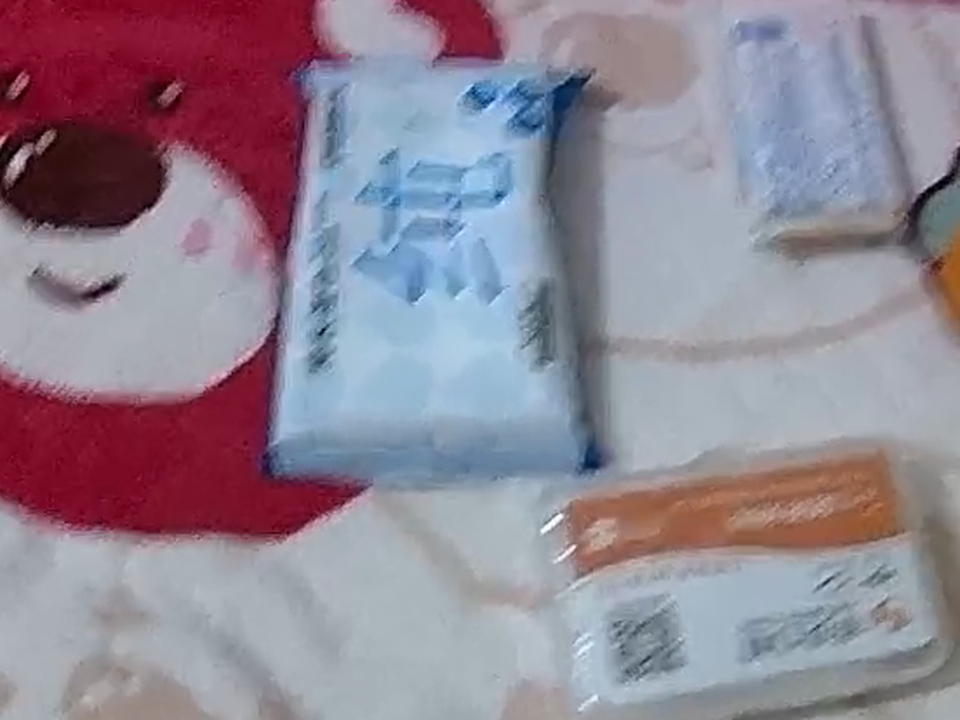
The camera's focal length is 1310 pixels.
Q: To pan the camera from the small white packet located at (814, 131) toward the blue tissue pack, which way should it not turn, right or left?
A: Right
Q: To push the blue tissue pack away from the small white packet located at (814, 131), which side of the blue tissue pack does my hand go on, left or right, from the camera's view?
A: Right
